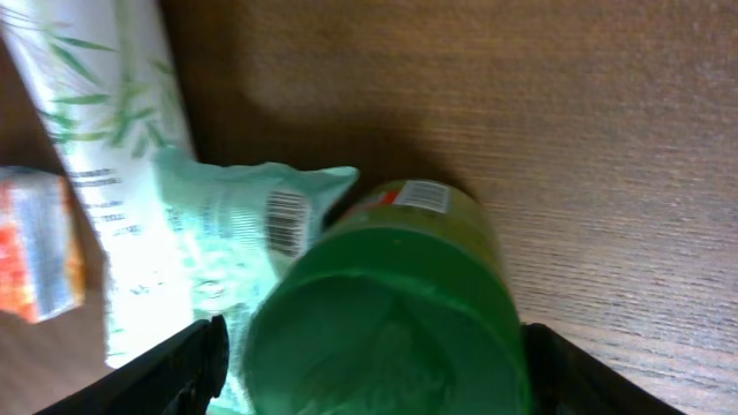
Give a pixel on a mint pouch, and its distance along the optical axis in mm.
Answer: (248, 226), 126 millimeters
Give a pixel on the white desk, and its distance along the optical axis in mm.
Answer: not visible
Please tell me whether the green jar near (386, 311) or point (159, 50) is farther from the camera.
Answer: point (159, 50)
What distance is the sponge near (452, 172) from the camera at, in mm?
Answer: no sponge in view
